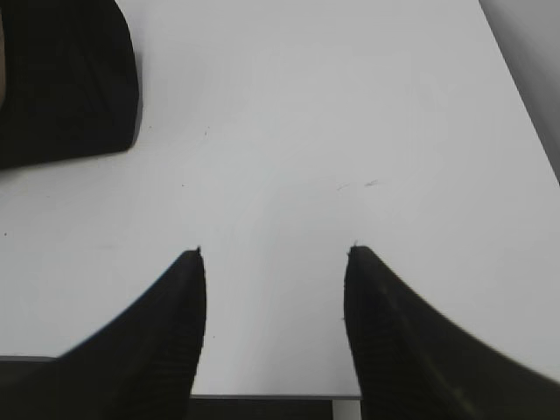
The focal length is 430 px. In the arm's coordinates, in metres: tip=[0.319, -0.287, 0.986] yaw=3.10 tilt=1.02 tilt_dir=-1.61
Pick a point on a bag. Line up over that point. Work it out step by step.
Bag: pixel (66, 80)
Going straight down, the gripper lands at: (276, 402)
Error right in the picture ≈ -0.166 m
Error up in the picture ≈ 0.229 m
Picture right, in the arm's axes = (cos(yaw), sin(yaw)) = (cos(3.10), sin(3.10)) = (-0.999, 0.042)
Picture up, in the arm's axes = (-sin(yaw), cos(yaw)) = (-0.042, -0.999)
Move = error right × picture right + error up × picture up = -0.166 × (-0.999, 0.042) + 0.229 × (-0.042, -0.999) = (0.156, -0.236) m
Target = tip + move = (0.319, -0.287) + (0.156, -0.236) = (0.475, -0.523) m
Distance to move = √(0.156² + (-0.236)²) = 0.283 m
Lined up to begin with (within 0.02 m)? 0.283 ≥ 0.02, so no
